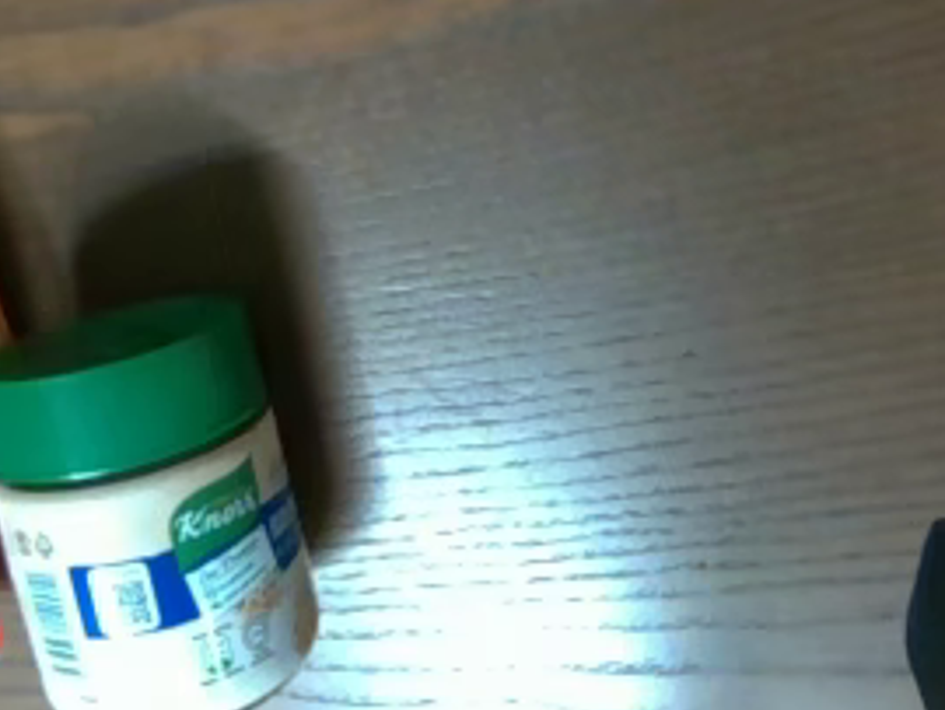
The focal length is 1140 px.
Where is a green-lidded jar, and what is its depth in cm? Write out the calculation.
Location: (120, 407)
Edges: (7, 558), (284, 484)
Size in the image = sqrt((284 - 7)^2 + (558 - 484)^2) = 287 px
Actual size ≈ 6.2 cm
Depth = focal length * actual size / size in the image = 1140 * 6.2 / 287 = 24.6 cm
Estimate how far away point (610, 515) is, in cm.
27.1
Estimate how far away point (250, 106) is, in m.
0.275
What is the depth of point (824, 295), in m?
0.248
